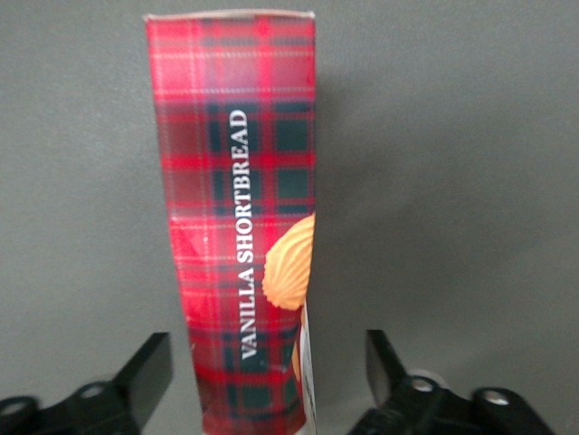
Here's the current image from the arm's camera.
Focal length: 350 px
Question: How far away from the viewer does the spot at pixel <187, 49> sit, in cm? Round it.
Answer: 8 cm

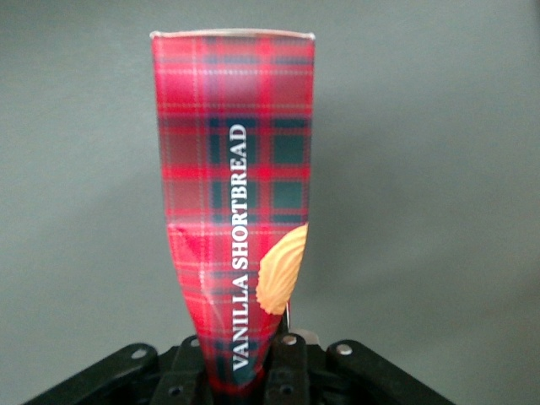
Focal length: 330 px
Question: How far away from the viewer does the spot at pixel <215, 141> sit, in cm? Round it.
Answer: 9 cm

